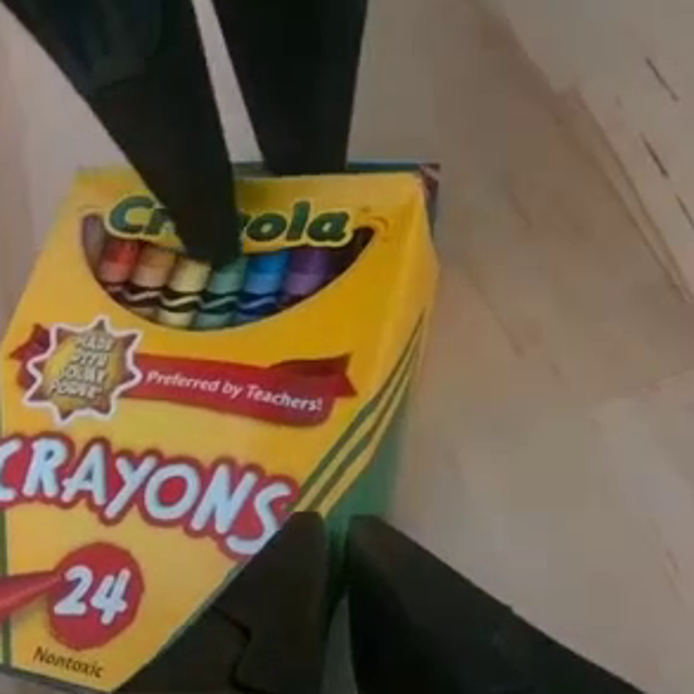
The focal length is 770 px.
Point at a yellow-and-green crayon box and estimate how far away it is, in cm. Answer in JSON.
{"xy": [164, 432], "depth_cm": 13.3}
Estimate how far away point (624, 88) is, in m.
0.164
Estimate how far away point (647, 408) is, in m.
0.133
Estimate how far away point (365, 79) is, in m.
0.185
